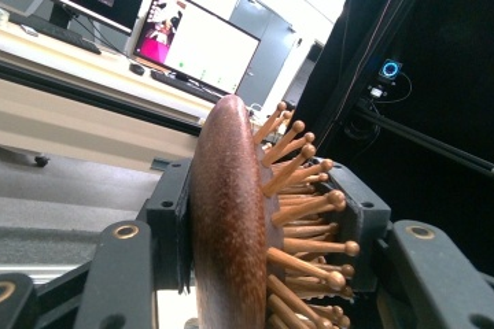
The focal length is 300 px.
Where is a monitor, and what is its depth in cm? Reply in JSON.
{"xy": [190, 41], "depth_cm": 156.2}
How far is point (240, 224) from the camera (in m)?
0.070
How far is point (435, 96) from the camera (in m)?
1.171
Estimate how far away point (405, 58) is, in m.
1.278
